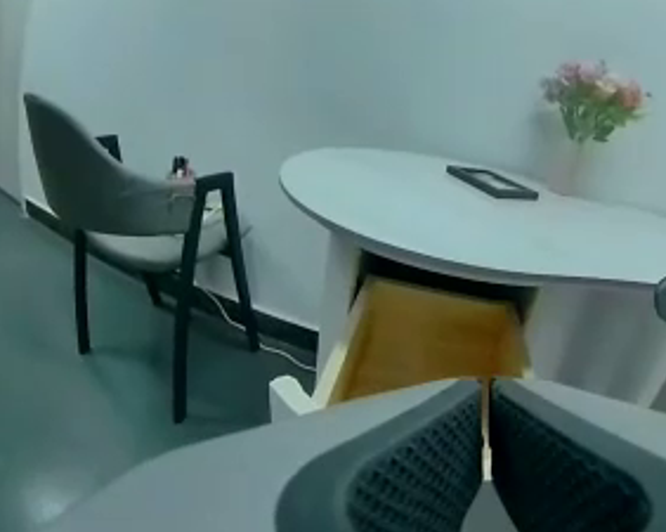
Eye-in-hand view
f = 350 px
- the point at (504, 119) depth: 776 mm
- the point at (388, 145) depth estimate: 935 mm
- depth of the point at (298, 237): 1169 mm
